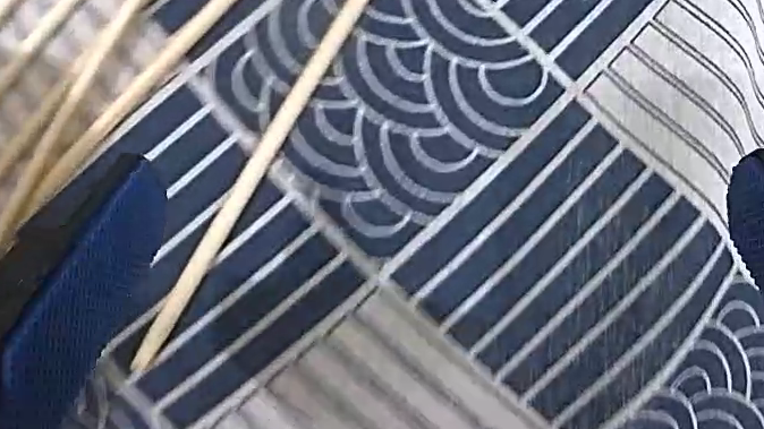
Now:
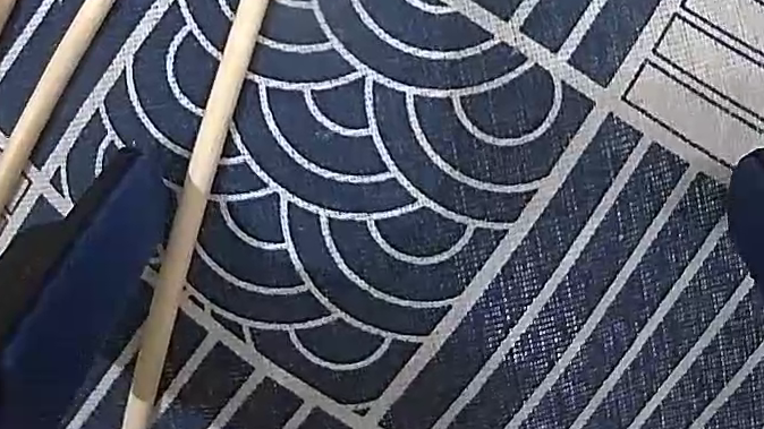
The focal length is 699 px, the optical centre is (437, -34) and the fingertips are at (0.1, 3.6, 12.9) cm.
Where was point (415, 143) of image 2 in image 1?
[450, 91]
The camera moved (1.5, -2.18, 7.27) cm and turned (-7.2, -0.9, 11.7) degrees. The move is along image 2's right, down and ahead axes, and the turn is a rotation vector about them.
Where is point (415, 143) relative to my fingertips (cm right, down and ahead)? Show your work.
Same point in image 1: (450, 91)
Lens distortion: small
Corrected for the turn = (450, 91) rotated by (7.2, 0.9, -11.7) degrees = (477, -4)
Shift in y = -4 - 143 = -147 px
Pixels from centre = -4 - (-34) = 30 px
Depth = (focal length * move down - pixels from centre * move ahead) / shift = (699 * (-2.18) - 30 * 7.27) / (-147) = (-1523.82 - 218.1) / (-147) = -1741.92 / (-147) = 11.8 cm
Right of the camera = (x - centre x) * depth / focal length = (415 - 437) * 11.8 / 699 = -0.4 cm
Down from the camera = (y - centre y) * depth / focal length = (143 - (-34)) * 11.8 / 699 = 3.0 cm
Offset = (right, down, depth) - fingertips = (-0.4, 3.0, 11.8) - (0.1, 3.6, 12.9) = (-0.5, -0.6, -1.1) cm
Between the fingers? yes
